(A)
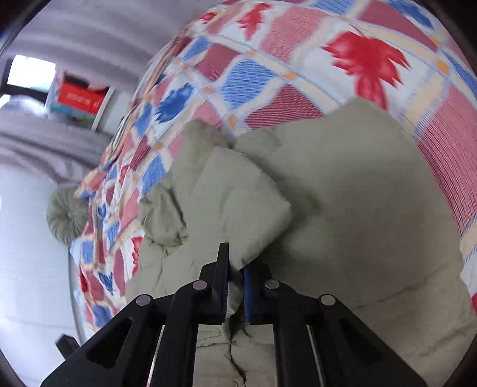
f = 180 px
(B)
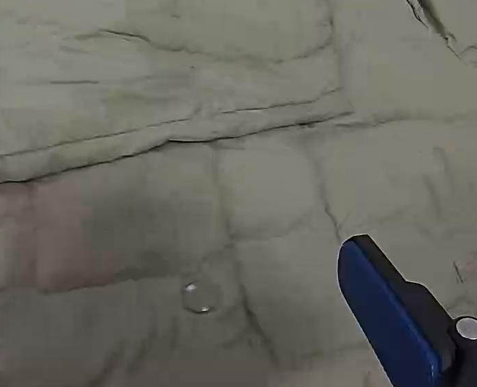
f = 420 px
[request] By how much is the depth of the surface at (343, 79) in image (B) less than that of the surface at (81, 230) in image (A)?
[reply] 21.1 inches
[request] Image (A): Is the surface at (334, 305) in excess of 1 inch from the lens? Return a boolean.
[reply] true
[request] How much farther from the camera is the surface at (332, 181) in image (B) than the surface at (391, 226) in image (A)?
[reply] 4.7 inches
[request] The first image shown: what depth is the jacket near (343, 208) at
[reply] 5.0 inches
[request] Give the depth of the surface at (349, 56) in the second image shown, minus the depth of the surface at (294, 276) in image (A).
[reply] 4.4 inches
